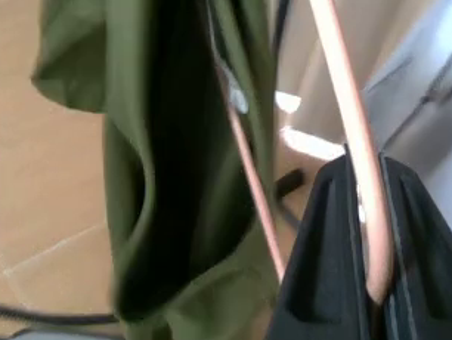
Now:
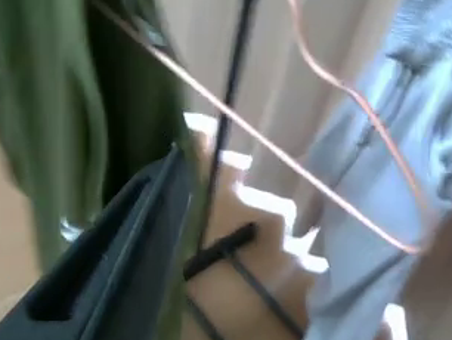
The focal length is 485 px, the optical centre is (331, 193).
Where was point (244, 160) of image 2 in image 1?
[293, 101]
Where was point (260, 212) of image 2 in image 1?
[307, 157]
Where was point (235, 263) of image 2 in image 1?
[281, 210]
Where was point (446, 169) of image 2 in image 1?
out of view
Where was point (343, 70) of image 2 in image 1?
[402, 4]
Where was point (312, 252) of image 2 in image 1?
hidden
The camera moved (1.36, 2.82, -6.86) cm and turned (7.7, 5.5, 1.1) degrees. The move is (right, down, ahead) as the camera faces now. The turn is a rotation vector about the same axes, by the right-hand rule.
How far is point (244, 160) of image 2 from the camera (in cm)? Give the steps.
In image 1: (293, 101)
Lens distortion: small
With the camera's turn undone = (293, 101) rotated by (-7.7, -5.5, -1.1) degrees = (245, 168)
Shift in y = 168 − 160 = 8 px, too small to triangulate
Depth by eye ≈ 136.5 cm
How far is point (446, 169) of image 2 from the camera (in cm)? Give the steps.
In image 1: out of view, so can't triangulate
Depth by eye ≈ 35.0 cm
